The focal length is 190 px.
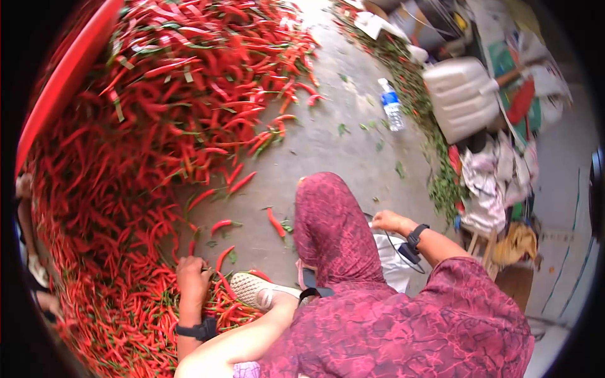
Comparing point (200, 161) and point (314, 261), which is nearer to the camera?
point (200, 161)

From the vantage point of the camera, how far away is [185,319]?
283mm

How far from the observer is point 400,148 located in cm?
69.3

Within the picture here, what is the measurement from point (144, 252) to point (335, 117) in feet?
2.265

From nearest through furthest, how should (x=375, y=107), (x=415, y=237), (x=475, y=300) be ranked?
(x=475, y=300)
(x=415, y=237)
(x=375, y=107)

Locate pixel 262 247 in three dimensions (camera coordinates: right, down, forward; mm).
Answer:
(-126, 142, 495)

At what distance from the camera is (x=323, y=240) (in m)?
0.422

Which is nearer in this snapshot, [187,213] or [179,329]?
[179,329]

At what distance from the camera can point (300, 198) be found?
17.93 inches

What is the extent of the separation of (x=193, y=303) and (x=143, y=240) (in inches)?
8.34

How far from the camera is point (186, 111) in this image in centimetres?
31.0

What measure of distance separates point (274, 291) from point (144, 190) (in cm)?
41.9

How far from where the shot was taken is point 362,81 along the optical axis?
0.609 metres

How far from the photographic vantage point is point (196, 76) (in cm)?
27.3

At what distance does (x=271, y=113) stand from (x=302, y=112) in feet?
0.301

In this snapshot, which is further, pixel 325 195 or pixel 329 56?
pixel 329 56

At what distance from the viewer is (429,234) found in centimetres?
36.9

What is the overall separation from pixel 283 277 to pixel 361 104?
2.033ft

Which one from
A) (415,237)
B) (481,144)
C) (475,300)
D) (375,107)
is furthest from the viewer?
(481,144)

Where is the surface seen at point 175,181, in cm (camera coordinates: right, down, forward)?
(-32.1, -3.2, 38.1)

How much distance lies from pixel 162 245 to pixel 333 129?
0.593 meters

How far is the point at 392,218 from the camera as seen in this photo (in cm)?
48.4

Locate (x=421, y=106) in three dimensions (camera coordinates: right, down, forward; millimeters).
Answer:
(490, -388, 685)
